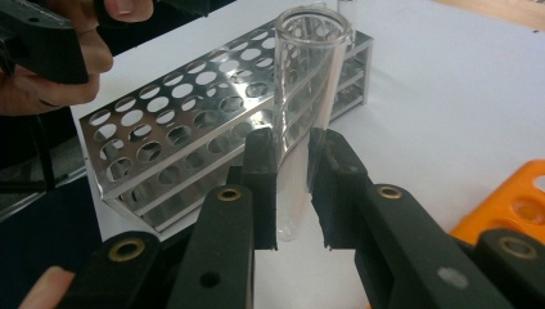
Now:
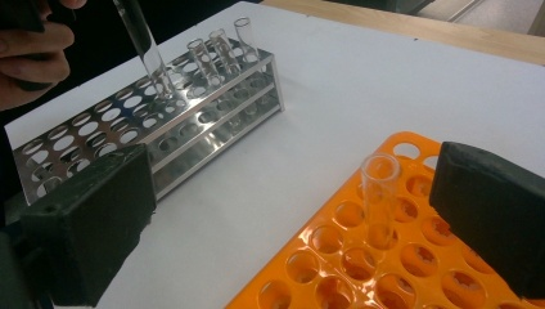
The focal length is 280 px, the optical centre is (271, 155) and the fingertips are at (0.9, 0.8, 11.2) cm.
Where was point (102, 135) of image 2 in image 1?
[173, 115]
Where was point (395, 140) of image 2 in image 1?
[536, 171]
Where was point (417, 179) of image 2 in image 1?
out of view
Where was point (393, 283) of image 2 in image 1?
out of view
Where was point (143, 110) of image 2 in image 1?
[218, 88]
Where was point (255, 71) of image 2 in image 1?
[349, 57]
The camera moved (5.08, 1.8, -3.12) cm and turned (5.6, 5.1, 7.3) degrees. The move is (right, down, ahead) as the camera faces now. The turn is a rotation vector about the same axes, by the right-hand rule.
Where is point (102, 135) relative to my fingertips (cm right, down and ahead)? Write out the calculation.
Same point in image 1: (173, 115)
Lens distortion: small
With the camera's turn undone = (173, 115) rotated by (-5.6, -5.1, -7.3) degrees = (142, 156)
Disparity in x = 142 − 102 = 40 px
Pixels from centre = 142 − 271 = -129 px
Depth = (focal length × move right − pixels from centre × move ahead) / disparity = (280 × 5.08 − (-129) × (-3.12)) / 40 = (1422.4 − 402.48) / 40 = 1019.92 / 40 = 25.5 cm
Right of the camera ≈ -15.6 cm
Down from the camera ≈ -1.8 cm
From the fingertips = (right, down, depth) − fingertips = (-15.6, -1.8, 25.5) − (0.9, 0.8, 11.2) = (-16.5, -2.6, 14.3) cm
If I closed now, would that point be between the fingertips? no
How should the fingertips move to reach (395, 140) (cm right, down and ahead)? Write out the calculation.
Same point in image 1: (536, 171)
Lens distortion: small
With the camera's turn undone = (536, 171) rotated by (-5.6, -5.1, -7.3) degrees = (495, 166)
Disparity in x = 495 − 395 = 100 px
Pixels from centre = 495 − 271 = 224 px
Depth = (focal length × move right − pixels from centre × move ahead) / disparity = (280 × 5.08 − 224 × (-3.12)) / 100 = (1422.4 − (-698.88)) / 100 = 2121.28 / 100 = 21.2 cm
Right of the camera = (x − centre x) × depth / focal length = (395 − 271) × 21.2 / 280 = 9.4 cm
Down from the camera = (y − centre y) × depth / focal length = (140 − 155) × 21.2 / 280 = -1.1 cm
From the fingertips = (right, down, depth) − fingertips = (9.4, -1.1, 21.2) − (0.9, 0.8, 11.2) = (8.5, -1.9, 10.0) cm
If I closed now, would that point be between the fingertips? no
